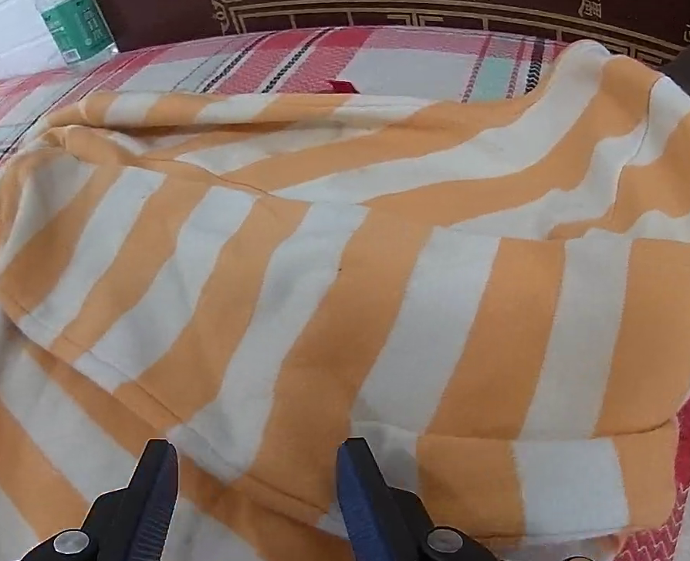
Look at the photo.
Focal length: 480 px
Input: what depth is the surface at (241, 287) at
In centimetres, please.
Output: 16.9 centimetres
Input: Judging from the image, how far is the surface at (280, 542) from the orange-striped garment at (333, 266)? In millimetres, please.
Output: 90 millimetres
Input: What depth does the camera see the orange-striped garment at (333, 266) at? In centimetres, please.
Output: 16.2 centimetres
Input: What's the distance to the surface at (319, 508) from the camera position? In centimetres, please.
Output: 11.5 centimetres
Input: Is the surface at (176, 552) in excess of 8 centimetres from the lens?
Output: Yep
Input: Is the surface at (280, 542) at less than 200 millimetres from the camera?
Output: Yep
